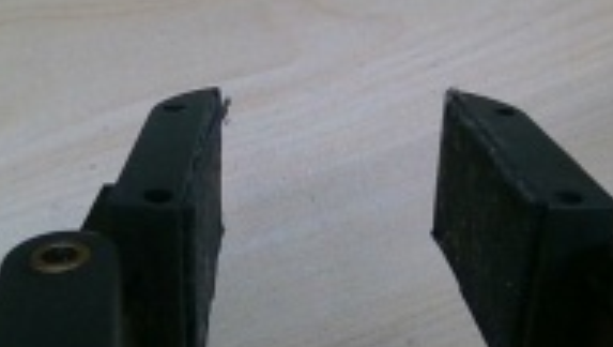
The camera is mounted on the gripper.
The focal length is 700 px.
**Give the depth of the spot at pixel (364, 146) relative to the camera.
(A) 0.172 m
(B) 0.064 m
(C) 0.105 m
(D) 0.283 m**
(A)

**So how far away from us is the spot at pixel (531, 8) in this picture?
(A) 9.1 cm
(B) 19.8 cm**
(B)

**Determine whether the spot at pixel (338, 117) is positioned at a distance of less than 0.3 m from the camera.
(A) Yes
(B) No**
(A)

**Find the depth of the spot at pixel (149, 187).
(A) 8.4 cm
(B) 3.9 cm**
(A)

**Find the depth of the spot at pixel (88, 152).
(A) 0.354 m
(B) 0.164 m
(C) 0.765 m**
(B)

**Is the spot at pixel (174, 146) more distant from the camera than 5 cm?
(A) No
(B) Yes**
(B)

